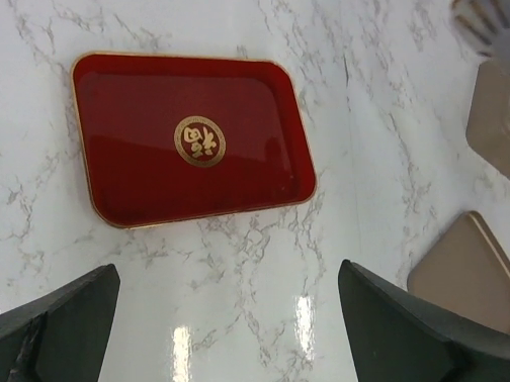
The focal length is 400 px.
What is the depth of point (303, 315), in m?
0.42
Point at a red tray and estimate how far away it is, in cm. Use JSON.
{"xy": [189, 136], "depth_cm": 40.2}
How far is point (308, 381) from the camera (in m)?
0.41
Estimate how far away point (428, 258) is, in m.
0.51
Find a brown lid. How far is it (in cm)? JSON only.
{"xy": [465, 275], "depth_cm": 53.8}
